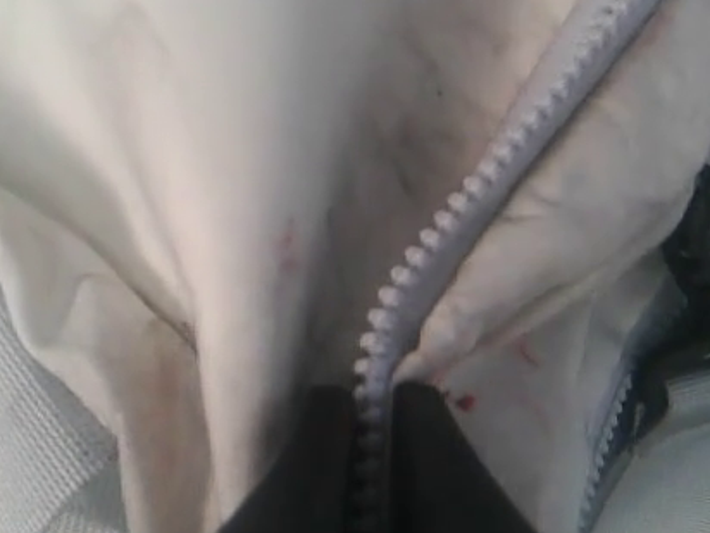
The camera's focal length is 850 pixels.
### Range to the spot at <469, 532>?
The distance from the camera to the spot at <469, 532> is 8.2 cm.

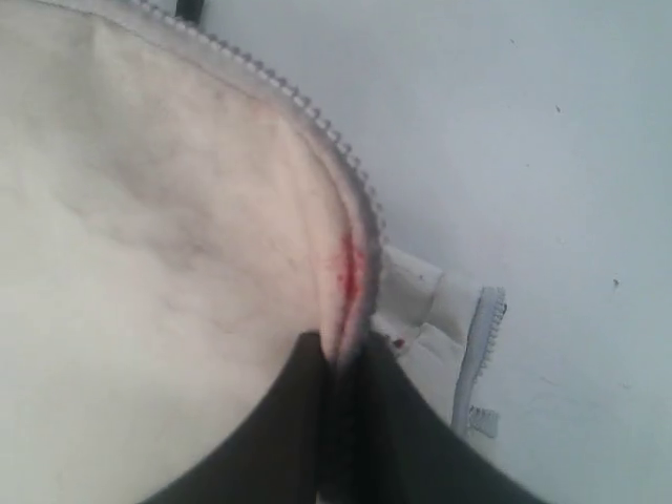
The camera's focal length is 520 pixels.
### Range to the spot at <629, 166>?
The distance from the camera to the spot at <629, 166> is 35.3 cm.

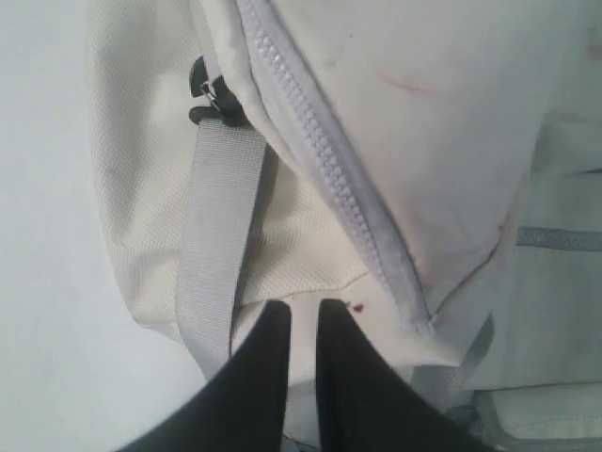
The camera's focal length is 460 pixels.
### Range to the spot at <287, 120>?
The distance from the camera to the spot at <287, 120> is 17.8 cm.

